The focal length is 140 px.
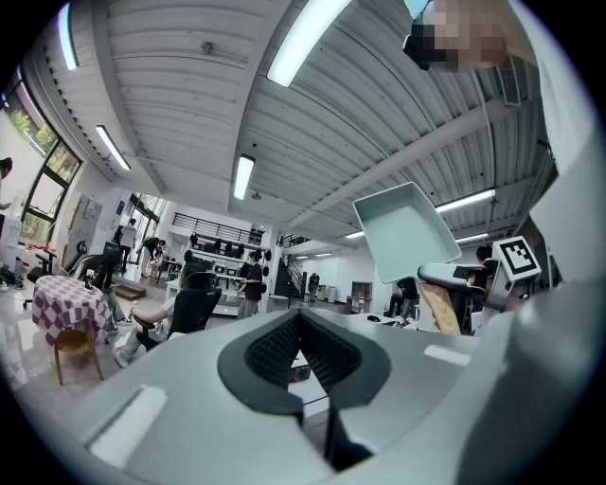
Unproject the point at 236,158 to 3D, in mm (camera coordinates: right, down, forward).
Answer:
(-1024, -1312, 2013)

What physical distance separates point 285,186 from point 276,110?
1.484 meters

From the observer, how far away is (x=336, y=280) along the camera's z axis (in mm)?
5582

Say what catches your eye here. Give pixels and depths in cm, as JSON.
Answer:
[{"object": "raised pan", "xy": [405, 230], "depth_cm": 25.9}]

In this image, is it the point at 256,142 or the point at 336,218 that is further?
the point at 336,218

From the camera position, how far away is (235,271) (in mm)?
3272

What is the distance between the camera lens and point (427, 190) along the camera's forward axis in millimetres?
2061

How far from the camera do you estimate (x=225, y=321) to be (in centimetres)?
270.2

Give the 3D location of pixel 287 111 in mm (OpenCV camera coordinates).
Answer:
(-138, -1450, 1282)

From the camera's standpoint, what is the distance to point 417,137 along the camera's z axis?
1247mm

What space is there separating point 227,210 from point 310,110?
3.216m

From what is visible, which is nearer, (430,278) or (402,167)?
(430,278)

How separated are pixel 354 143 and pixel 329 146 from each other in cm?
34.3

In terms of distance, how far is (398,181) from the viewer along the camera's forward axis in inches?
81.21

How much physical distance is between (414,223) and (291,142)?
198.6 centimetres

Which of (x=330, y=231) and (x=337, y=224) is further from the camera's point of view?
(x=330, y=231)

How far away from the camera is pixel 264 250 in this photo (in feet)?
11.853

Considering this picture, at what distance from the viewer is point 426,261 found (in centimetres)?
21.3
